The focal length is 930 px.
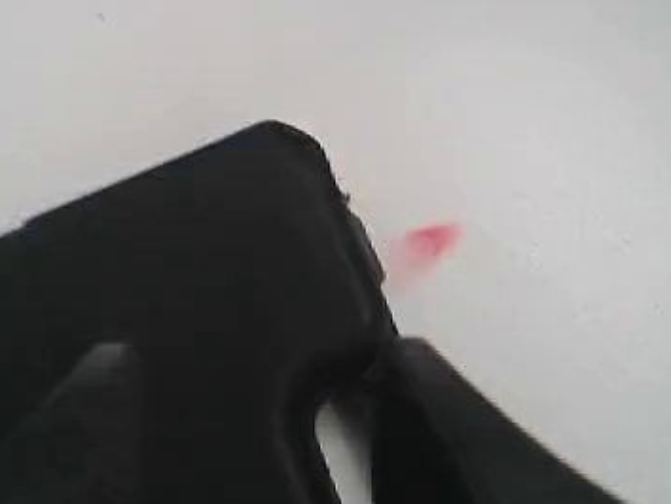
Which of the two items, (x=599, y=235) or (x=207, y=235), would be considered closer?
(x=207, y=235)

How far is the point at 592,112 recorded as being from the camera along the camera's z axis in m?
0.343

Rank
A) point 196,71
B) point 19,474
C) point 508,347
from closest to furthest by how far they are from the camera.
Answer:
point 19,474 < point 508,347 < point 196,71

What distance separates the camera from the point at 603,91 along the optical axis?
0.345 metres

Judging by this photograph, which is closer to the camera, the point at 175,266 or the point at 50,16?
the point at 175,266

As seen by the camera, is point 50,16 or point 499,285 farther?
point 50,16

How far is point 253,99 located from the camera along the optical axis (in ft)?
1.159

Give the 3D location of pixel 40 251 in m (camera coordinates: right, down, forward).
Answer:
(-0.093, 0.000, 0.290)

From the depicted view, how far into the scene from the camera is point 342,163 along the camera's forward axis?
0.345 m

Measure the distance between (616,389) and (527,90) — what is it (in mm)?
109

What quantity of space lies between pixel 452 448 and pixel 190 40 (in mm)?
295

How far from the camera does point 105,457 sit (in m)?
0.092

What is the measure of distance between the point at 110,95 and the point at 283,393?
0.487 ft

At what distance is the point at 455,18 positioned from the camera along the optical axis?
355mm

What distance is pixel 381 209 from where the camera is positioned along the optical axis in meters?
0.341

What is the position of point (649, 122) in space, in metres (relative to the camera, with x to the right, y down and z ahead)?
(0.110, -0.046, 0.342)

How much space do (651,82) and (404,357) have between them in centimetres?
26.2

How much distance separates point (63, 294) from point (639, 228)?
0.196 metres

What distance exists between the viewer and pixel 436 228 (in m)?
0.338

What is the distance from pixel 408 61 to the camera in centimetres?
35.2

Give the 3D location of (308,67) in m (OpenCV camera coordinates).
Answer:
(-0.010, -0.071, 0.355)

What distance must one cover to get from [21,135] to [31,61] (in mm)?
31

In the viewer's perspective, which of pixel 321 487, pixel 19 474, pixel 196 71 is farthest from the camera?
pixel 196 71
